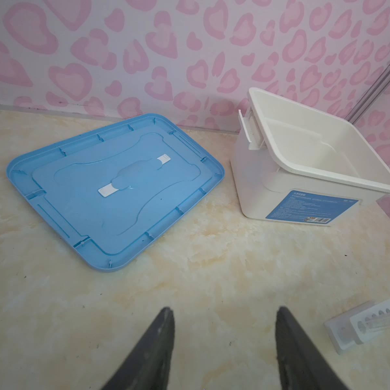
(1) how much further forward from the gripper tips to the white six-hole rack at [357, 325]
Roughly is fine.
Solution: 17 cm from the fingertips.
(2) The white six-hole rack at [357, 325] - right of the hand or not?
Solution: yes
